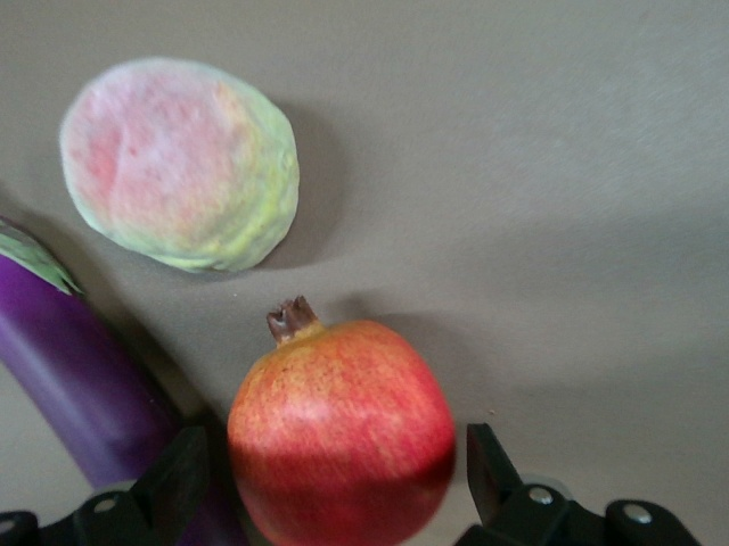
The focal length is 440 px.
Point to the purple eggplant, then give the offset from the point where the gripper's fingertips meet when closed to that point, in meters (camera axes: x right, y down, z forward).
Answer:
[79, 377], offset (-0.093, -0.023, -0.006)

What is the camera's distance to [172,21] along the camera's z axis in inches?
7.22

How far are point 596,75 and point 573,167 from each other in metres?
0.036

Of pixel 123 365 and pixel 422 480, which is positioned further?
pixel 123 365

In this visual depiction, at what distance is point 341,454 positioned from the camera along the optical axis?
0.121 m

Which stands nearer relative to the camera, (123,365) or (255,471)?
(255,471)

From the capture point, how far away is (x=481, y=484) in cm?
13.1

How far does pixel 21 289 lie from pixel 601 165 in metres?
0.225

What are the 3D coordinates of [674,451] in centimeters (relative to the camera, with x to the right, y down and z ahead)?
(12.6, 7.3, 17.9)

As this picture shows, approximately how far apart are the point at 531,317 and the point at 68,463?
8.47 inches

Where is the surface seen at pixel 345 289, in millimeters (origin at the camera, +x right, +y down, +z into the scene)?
(-9, 6, 187)

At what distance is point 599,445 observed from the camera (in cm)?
18.2

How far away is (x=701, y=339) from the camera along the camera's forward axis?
0.175 metres

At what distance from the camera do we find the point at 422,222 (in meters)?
0.182

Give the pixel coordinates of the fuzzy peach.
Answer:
(181,164)

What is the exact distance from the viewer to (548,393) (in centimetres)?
18.3

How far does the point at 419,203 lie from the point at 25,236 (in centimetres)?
16.1

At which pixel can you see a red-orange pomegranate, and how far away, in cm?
(342, 420), 12.2 cm

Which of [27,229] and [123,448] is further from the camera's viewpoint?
[27,229]

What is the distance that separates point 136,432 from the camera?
0.159 metres
